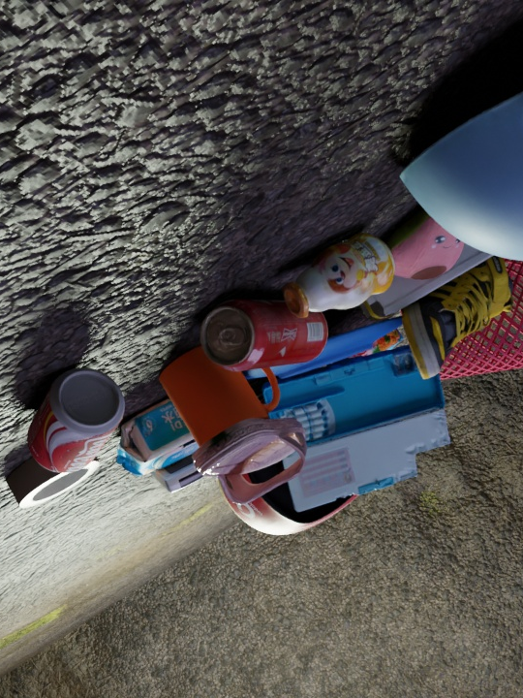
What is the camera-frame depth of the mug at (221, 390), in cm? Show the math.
Opposite edges: (187, 351), (232, 425)
Physical size parallel to the image plane ≈ 9.0 cm
Size in the image = √((232 − 187)² + (425 − 351)²) = 87 px
Focal length ≈ 890 px
Depth = focal length × physical size ÷ size in the image = 890 × 9.0 ÷ 87 = 92.1 cm
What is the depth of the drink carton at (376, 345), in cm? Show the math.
Opposite edges: (349, 357), (402, 330)
Physical size parallel to the image plane ≈ 8.8 cm
Size in the image = √((402 − 349)² + (357 − 330)²) = 59 px
Depth = focal length × physical size ÷ size in the image = 890 × 8.8 ÷ 59 = 132.7 cm
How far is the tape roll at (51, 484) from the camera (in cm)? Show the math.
Opposite edges: (18, 503), (99, 462)
Physical size parallel to the image plane ≈ 9.7 cm
Size in the image = √((99 − 18)² + (503 − 462)²) = 91 px
Depth = focal length × physical size ÷ size in the image = 890 × 9.7 ÷ 91 = 94.9 cm
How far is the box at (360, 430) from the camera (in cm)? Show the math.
Opposite edges: (288, 485), (450, 435)
Physical size parallel to the image plane ≈ 21.9 cm
Size in the image = √((450 − 288)² + (485 − 435)²) = 170 px
Depth = focal length × physical size ÷ size in the image = 890 × 21.9 ÷ 170 = 114.7 cm
